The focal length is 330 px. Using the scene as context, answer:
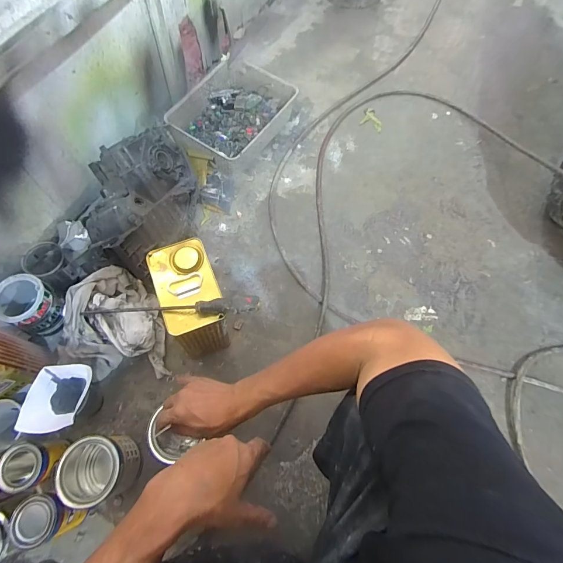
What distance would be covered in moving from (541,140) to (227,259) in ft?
3.70

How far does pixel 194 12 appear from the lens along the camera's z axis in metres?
0.98

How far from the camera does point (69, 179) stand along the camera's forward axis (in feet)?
2.74

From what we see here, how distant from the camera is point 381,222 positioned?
0.97 metres

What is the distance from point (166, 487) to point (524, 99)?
5.203 feet

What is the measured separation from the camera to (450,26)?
4.438 feet

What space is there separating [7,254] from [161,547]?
2.541 ft

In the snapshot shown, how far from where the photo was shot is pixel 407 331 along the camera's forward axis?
37.0 centimetres

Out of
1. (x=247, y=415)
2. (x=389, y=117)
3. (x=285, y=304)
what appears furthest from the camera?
(x=389, y=117)

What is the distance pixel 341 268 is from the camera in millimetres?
896

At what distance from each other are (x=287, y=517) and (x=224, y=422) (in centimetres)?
35.1

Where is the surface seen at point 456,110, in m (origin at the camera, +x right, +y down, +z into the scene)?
(0.603, -0.594, 1.163)

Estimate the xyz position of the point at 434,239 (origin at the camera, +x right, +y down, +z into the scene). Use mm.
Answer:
(426, -119, 958)

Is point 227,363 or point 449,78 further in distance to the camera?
point 449,78

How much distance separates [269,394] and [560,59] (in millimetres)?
1652

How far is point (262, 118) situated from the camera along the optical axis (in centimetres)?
103.8

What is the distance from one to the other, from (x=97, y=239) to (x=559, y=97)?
5.349 feet

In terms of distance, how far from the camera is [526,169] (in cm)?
105.8

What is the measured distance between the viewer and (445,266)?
3.063 ft

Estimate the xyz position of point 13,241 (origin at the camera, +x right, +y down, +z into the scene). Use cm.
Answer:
(-64.6, -9.7, 74.1)

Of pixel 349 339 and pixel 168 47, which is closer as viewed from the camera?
pixel 349 339

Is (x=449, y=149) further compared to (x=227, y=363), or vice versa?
(x=449, y=149)

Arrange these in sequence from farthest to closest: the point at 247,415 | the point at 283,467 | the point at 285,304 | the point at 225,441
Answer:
1. the point at 285,304
2. the point at 283,467
3. the point at 247,415
4. the point at 225,441
